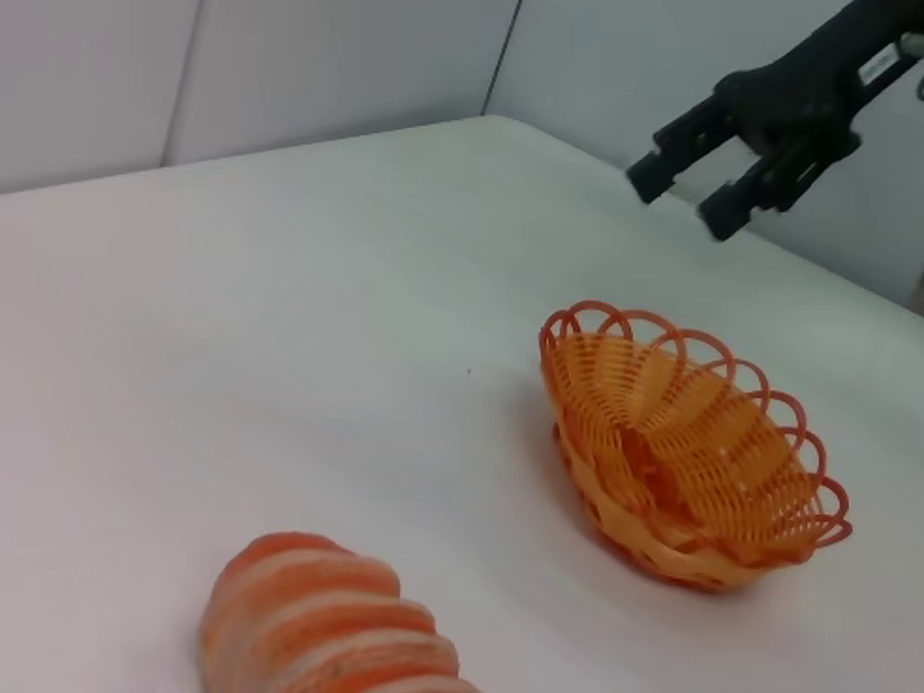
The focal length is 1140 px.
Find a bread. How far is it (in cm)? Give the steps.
Position in the image: (329, 626)
Endpoints: (205, 612), (429, 612)
Size in pixels = 429 - 205 = 224 px
Physical size ~ 6.0 cm
Distance = focal length * physical size / size in pixels = 1140 * 6.0 / 224 = 30.5 cm
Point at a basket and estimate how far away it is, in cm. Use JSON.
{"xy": [684, 440], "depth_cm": 48.8}
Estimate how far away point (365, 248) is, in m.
0.616
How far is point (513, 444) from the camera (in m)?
0.485
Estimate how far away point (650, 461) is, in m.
0.472
